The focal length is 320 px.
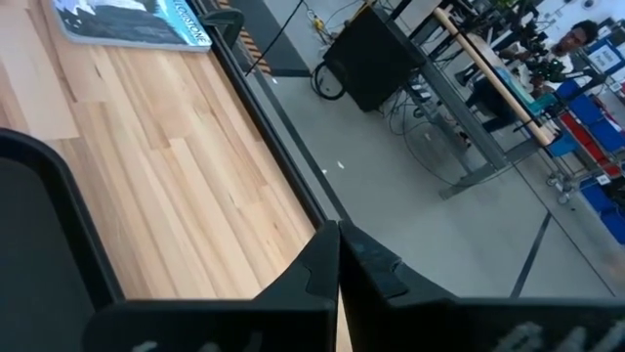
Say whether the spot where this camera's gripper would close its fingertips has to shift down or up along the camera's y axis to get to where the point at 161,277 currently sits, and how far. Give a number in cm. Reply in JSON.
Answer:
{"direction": "down", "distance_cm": 8.8}

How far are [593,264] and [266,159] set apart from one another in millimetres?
5488

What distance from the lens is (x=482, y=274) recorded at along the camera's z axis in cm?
257.5

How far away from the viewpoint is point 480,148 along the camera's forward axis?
2570 mm

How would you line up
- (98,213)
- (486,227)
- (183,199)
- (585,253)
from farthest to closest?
1. (585,253)
2. (486,227)
3. (183,199)
4. (98,213)

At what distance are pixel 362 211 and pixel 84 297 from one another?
195.0cm

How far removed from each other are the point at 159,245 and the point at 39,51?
11.55 inches

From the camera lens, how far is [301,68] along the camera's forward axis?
2.707m

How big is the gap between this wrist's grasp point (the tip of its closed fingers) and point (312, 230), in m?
0.393

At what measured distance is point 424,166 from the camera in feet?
9.957

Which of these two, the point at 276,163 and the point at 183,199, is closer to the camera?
the point at 183,199

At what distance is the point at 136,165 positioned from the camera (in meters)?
0.386

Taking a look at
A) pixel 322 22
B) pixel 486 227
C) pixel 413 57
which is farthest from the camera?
pixel 322 22

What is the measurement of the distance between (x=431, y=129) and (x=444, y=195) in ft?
2.898

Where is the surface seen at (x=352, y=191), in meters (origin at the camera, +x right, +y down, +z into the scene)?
(0.280, 0.096, 2.200)

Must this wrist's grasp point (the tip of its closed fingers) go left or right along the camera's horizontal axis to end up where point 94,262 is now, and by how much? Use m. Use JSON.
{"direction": "left", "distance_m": 0.215}

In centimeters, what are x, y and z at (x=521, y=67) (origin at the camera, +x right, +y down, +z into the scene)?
(192.2, -99.6, 286.8)

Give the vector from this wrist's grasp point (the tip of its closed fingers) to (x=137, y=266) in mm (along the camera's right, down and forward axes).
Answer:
(-192, 74, 219)

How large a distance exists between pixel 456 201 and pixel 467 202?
0.693ft

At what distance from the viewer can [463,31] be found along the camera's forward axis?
2.543 meters

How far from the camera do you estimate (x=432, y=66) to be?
265.5 centimetres

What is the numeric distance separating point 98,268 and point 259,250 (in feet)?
0.599

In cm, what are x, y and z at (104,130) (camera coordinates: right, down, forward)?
(-25.5, -5.7, 38.7)

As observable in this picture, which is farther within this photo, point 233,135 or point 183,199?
point 233,135

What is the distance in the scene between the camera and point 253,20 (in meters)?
2.687

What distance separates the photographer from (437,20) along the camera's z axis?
104.95 inches

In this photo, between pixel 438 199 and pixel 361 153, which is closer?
pixel 361 153
